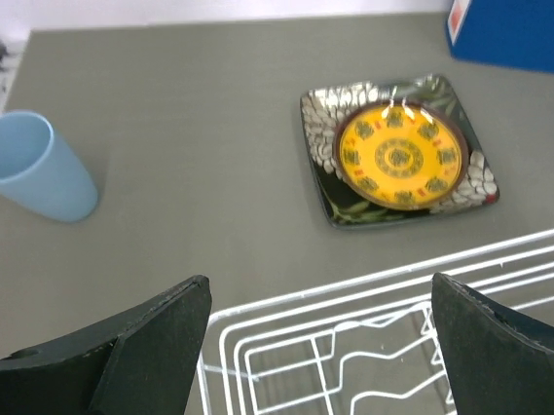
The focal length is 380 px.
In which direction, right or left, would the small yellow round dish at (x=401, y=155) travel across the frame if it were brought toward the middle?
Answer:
left
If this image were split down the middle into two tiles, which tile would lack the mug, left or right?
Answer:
right
